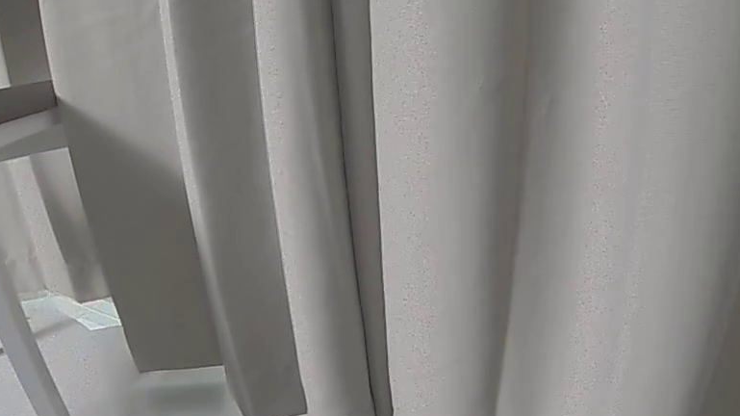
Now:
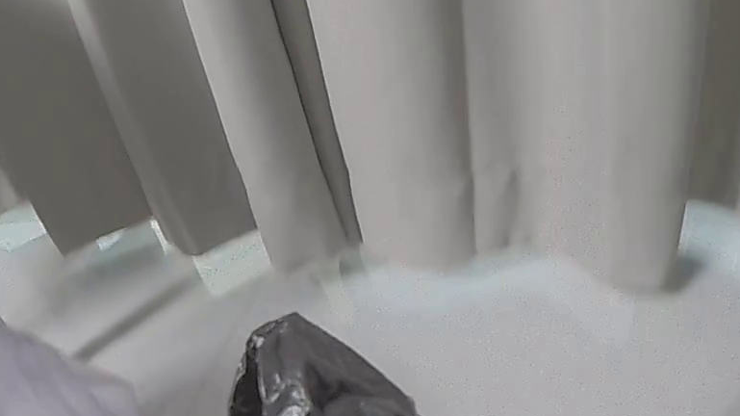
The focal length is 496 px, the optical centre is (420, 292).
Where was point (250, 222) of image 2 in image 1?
[306, 407]
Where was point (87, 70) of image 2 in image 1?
[193, 238]
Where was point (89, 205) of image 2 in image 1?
[171, 346]
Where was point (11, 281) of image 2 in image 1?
[88, 378]
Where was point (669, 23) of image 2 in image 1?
[668, 393]
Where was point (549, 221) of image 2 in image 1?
out of view
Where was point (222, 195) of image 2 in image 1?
[285, 384]
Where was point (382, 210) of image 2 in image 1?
out of view
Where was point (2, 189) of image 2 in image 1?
[97, 283]
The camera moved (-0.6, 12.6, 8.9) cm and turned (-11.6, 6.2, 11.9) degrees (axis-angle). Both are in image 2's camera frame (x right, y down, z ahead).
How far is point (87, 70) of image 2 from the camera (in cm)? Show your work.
Match in image 1: (193, 238)
Lens distortion: too large to triangulate
Depth ~ 45.1 cm
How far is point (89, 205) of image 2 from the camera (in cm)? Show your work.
Match in image 1: (171, 346)
Lens distortion: too large to triangulate
Depth ~ 54.2 cm
